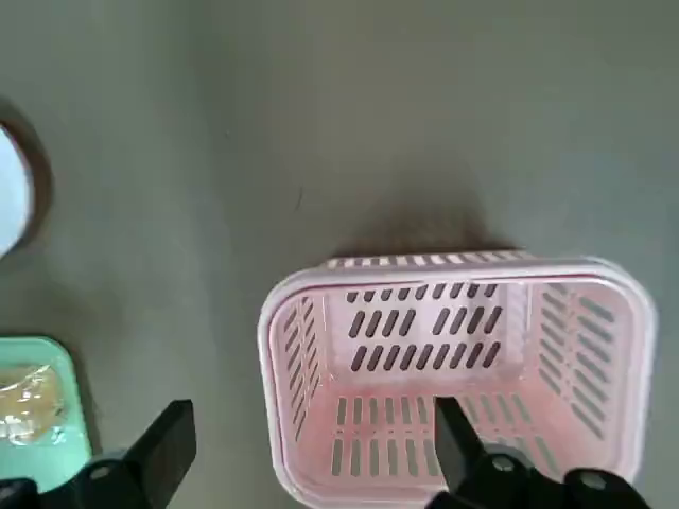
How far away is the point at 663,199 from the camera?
15.39 inches

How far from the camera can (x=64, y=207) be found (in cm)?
44.4

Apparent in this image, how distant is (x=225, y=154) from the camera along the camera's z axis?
16.34 inches

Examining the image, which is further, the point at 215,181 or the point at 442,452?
the point at 215,181

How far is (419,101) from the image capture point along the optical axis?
38.8 cm

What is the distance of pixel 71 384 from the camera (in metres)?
0.488

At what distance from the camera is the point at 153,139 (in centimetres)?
41.7

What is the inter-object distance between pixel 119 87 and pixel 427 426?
452 mm

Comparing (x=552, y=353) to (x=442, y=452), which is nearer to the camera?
(x=442, y=452)

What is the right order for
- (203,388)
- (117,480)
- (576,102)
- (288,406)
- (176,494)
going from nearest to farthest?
(117,480) < (288,406) < (576,102) < (203,388) < (176,494)

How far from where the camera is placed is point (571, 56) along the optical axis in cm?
36.8

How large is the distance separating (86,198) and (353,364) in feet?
1.119

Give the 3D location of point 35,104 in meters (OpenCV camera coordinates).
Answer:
(-0.314, -0.156, 0.419)

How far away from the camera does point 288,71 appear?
1.283 ft

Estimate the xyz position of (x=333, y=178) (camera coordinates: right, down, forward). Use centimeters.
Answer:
(-0.7, -7.8, 41.2)

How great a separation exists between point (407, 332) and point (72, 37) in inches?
17.70

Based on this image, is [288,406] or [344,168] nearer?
[288,406]

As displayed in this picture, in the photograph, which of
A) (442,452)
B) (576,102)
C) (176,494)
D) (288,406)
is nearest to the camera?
(442,452)

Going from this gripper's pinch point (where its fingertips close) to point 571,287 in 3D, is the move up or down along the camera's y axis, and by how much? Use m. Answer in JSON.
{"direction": "up", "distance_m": 0.028}

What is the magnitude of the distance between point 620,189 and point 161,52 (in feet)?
1.517

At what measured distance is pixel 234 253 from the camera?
44.0 centimetres

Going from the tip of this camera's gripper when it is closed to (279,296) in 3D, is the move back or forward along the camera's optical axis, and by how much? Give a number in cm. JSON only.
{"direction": "forward", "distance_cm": 13.2}

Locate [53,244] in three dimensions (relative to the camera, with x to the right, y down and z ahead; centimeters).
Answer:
(-32.1, -1.3, 45.5)

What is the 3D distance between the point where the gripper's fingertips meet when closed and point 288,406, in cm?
18.1

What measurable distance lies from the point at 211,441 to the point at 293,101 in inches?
16.04

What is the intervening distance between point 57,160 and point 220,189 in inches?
7.02

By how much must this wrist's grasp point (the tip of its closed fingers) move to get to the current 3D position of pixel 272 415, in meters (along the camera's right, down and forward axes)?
(-0.043, 0.065, 0.153)
